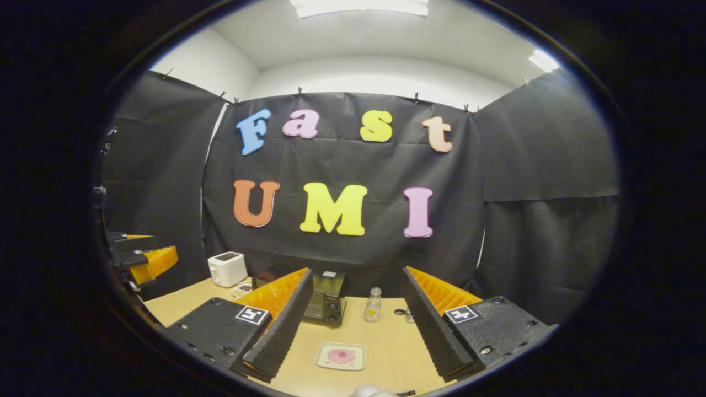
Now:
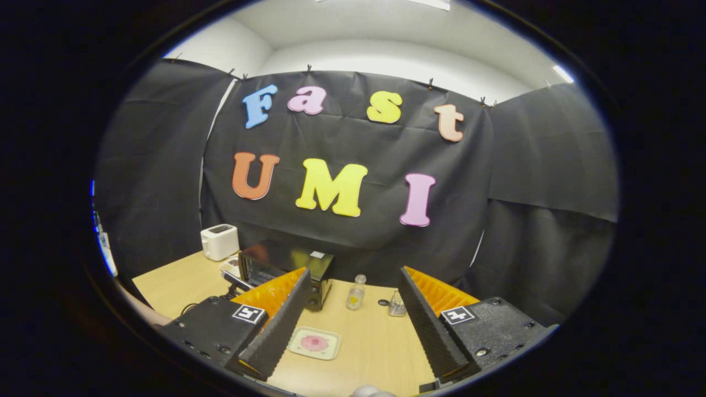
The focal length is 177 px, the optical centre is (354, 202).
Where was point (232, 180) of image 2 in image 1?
[233, 208]
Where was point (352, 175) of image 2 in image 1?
[353, 196]
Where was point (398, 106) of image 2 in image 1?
[389, 123]
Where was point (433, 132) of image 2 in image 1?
[425, 146]
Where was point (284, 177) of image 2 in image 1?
[286, 202]
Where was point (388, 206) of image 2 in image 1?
[391, 221]
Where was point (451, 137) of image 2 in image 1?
[441, 148]
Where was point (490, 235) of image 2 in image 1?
[491, 236]
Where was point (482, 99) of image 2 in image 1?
[465, 107]
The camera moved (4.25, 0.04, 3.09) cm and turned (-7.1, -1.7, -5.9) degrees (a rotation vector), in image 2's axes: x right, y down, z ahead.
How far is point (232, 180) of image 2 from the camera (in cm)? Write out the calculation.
Same point in image 1: (233, 208)
Lens distortion: too large to triangulate
Estimated depth ≈ 89.1 cm
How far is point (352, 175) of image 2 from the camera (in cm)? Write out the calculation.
Same point in image 1: (353, 196)
Lens distortion: small
Corrected for the turn = (353, 196) rotated by (7.1, 1.7, 5.9) degrees = (360, 174)
Disparity in x = 360 − 352 = 8 px, too small to triangulate
Estimated depth ≈ 91.1 cm
